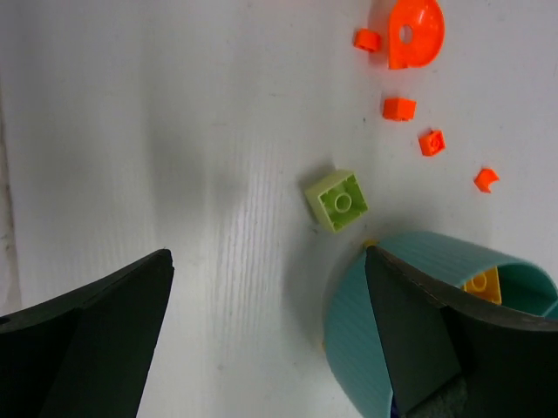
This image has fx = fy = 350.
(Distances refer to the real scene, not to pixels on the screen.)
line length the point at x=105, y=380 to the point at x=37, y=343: 3 cm
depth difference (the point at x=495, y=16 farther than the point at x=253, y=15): 7 cm
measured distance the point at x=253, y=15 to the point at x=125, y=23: 7 cm
